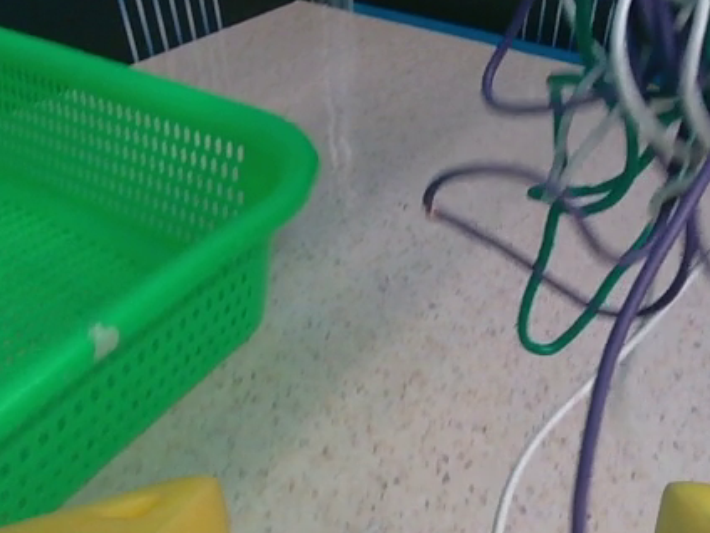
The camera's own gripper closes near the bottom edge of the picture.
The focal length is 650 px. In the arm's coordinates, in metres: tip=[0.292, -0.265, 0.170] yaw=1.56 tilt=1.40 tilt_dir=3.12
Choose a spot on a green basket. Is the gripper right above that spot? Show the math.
Green basket: pixel (91, 205)
Where the gripper would land: below the image
Offset right in the image ≈ -0.214 m
Offset up in the image ≈ 0.290 m
Image right, in the arm's axes = (cos(yaw), sin(yaw)) = (cos(1.56), sin(1.56)) = (0.011, 1.000)
Image up, in the arm's axes = (-sin(yaw), cos(yaw)) = (-1.000, 0.011)
Move = offset right * image right + offset up * image up = -0.214 * (0.011, 1.000) + 0.290 * (-1.000, 0.011) = (-0.292, -0.211) m
Target = tip + move = (0.292, -0.265) + (-0.292, -0.211) = (0.000, -0.476) m
Length of the move = sqrt((-0.292)^2 + (-0.211)^2) = 0.360 m
Lined up (within 0.02 m)? 0.360 >= 0.02, so no
